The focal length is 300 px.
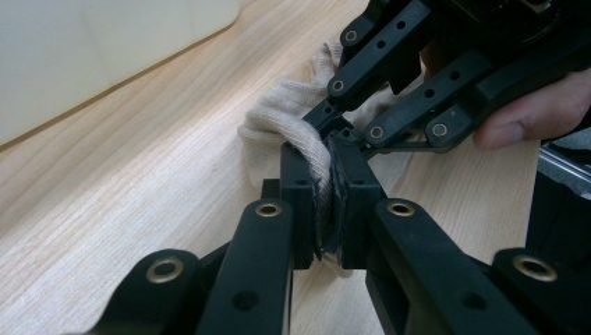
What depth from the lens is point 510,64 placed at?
0.105 m

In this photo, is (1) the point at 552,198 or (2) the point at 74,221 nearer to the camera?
(2) the point at 74,221

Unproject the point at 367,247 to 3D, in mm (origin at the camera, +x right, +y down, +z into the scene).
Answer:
(19, 21, 81)

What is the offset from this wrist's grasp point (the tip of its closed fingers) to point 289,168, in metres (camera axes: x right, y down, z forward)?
(-0.012, -0.002, -0.019)

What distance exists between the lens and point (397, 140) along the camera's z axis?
0.122 meters

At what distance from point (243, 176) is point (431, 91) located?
93 millimetres

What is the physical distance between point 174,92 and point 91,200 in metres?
0.074

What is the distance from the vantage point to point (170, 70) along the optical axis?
7.29 inches

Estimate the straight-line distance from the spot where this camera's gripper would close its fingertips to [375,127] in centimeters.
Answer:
3.0

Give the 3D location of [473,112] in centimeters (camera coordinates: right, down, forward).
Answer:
(6.6, -2.0, 11.1)

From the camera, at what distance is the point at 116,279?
0.120m

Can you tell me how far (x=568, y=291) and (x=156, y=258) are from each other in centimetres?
7.5

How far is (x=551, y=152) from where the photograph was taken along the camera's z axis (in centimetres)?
107.7

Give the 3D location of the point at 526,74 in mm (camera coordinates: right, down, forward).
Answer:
(79, -32, 102)

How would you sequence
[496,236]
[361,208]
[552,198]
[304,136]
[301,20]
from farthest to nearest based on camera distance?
[552,198] > [301,20] > [496,236] > [304,136] > [361,208]

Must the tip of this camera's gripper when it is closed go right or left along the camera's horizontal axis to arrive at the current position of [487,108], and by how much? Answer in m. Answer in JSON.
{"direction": "right", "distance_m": 0.059}

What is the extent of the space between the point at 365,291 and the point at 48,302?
125 millimetres

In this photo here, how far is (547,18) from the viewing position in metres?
0.099

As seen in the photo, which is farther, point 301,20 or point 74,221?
point 301,20

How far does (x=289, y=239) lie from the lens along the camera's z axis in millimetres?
64

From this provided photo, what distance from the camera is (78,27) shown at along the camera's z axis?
0.433 ft

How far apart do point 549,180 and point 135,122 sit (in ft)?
1.262

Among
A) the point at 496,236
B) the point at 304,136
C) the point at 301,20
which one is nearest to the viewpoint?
the point at 304,136

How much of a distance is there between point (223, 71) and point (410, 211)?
15.6cm

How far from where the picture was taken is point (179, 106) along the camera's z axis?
0.561 feet

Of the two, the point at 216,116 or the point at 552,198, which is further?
the point at 552,198

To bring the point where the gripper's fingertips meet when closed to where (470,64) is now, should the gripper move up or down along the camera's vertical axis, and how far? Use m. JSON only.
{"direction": "up", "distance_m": 0.040}
